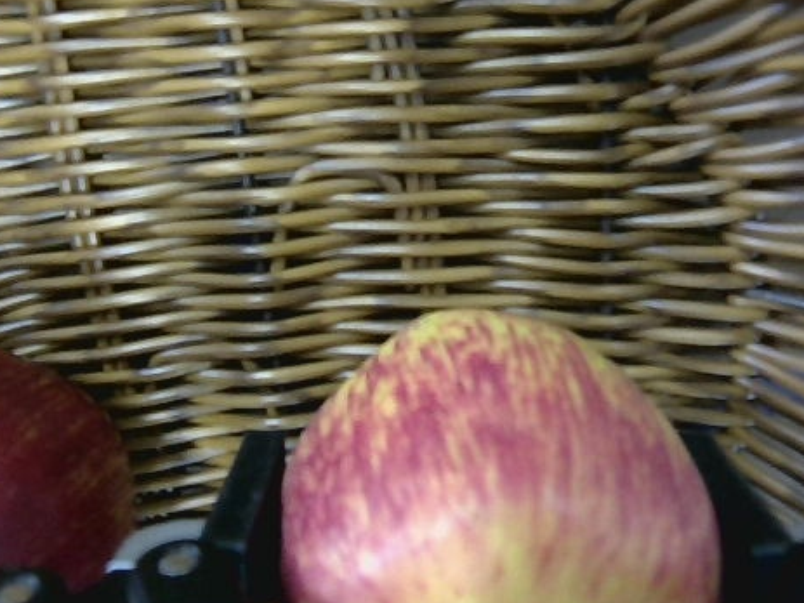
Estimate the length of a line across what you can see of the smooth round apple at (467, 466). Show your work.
Physical size ~ 5.9 cm
Opposite edges: (289, 466), (695, 466)
Size in the image = 695 - 289 = 406 px
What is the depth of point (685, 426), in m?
0.176
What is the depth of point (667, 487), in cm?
10.9
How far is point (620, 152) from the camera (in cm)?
16.0
